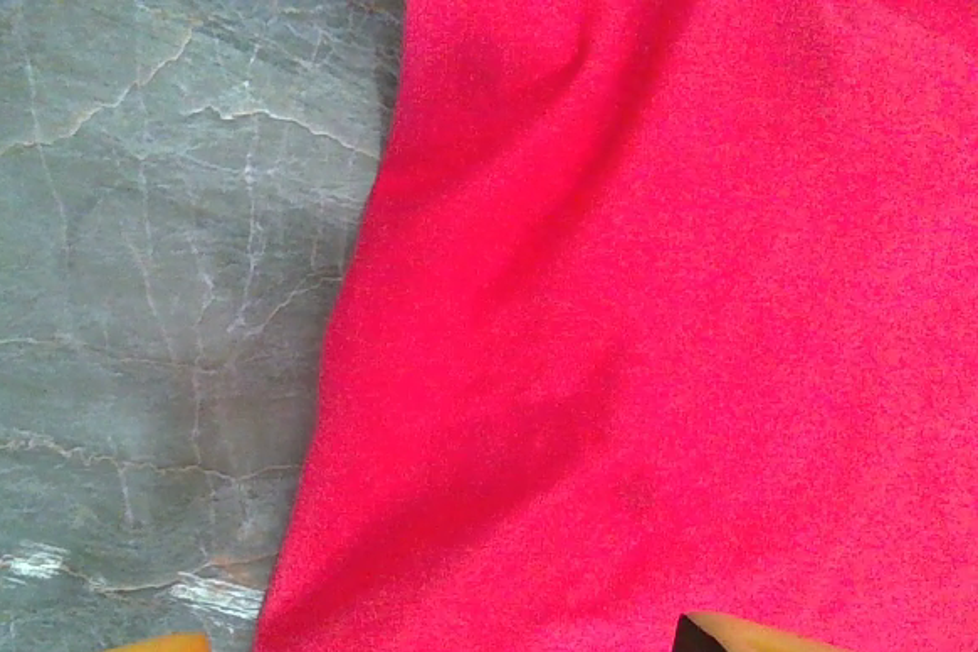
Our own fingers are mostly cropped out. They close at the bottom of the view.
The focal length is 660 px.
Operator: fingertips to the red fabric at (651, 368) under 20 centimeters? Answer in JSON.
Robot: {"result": true}
